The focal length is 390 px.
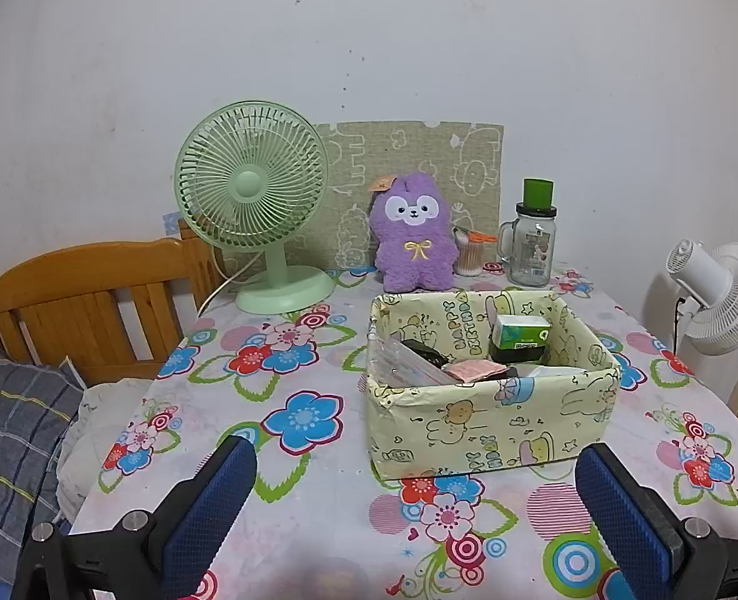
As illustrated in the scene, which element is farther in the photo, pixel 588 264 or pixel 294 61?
pixel 588 264

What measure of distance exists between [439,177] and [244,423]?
0.557 meters

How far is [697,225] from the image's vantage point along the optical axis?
72.4 cm

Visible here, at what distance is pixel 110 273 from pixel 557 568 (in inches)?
35.96

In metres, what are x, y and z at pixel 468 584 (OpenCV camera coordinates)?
(0.061, 0.189, 0.198)

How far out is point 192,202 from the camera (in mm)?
491

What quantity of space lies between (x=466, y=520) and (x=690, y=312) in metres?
0.777

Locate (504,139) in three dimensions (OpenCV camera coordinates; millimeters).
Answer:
(254, -319, 670)

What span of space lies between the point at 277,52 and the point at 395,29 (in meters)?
0.220

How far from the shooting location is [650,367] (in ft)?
1.284

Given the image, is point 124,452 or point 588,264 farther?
point 588,264

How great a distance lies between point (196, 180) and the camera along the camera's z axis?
1.561 ft

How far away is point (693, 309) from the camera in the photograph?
25.24 inches

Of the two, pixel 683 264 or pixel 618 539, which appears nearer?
pixel 618 539

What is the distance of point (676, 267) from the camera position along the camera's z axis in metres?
0.637

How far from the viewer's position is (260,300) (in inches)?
23.99

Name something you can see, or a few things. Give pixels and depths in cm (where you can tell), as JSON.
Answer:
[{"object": "yellow cartoon-print box", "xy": [492, 419], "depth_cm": 25.8}, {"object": "purple plush toy", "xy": [412, 234], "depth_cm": 62.4}, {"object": "cotton-swab holder", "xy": [468, 255], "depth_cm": 67.9}, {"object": "green lid", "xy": [538, 194], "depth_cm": 58.3}, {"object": "wooden bed", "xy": [74, 306]}, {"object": "green desk fan", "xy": [255, 200], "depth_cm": 48.5}]

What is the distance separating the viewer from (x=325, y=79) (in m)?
0.622
